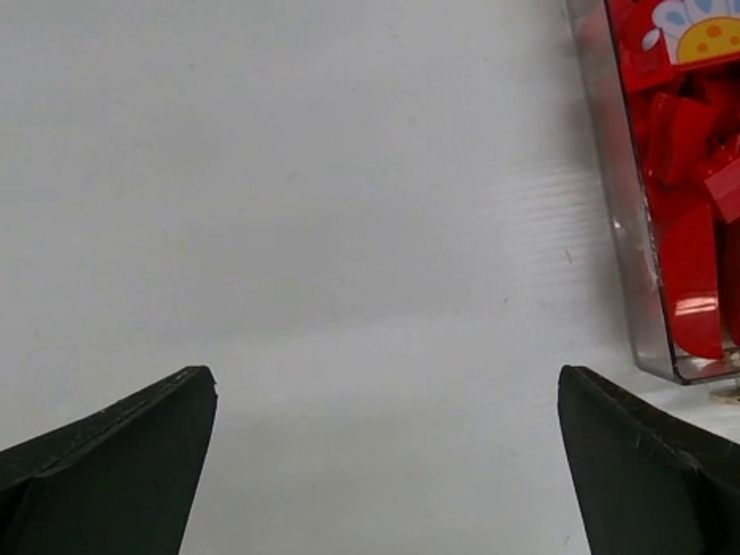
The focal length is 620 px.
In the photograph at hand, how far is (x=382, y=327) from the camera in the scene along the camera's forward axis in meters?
0.289

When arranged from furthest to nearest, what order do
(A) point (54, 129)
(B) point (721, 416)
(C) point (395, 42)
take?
1. (A) point (54, 129)
2. (C) point (395, 42)
3. (B) point (721, 416)

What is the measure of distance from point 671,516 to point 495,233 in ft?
0.682

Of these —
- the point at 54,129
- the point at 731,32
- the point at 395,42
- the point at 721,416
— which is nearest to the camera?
the point at 731,32

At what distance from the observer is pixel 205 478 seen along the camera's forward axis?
300mm

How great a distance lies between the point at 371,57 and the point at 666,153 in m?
0.141

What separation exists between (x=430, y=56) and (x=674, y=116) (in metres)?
0.116

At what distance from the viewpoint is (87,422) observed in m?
0.108

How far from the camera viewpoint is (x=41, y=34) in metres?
0.334

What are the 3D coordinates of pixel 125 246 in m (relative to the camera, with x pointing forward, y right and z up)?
(0.316, -0.121, 0.015)

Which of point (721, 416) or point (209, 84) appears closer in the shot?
point (721, 416)

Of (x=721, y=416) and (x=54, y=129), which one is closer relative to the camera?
(x=721, y=416)

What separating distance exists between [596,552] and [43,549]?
95mm

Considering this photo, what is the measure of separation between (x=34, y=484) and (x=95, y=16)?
12.19 inches

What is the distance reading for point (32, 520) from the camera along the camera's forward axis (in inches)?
3.14

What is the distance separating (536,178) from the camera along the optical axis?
280mm

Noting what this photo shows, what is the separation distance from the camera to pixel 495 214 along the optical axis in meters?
0.283

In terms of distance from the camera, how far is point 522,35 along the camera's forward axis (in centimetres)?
28.6

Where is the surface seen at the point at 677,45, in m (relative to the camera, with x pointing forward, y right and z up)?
(0.235, 0.118, 0.089)

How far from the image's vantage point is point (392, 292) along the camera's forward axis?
28.9 cm

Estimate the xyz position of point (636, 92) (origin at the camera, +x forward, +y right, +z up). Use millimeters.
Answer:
(244, 106, 73)

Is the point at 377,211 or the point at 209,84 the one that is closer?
the point at 377,211

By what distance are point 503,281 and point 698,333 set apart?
8.5 cm
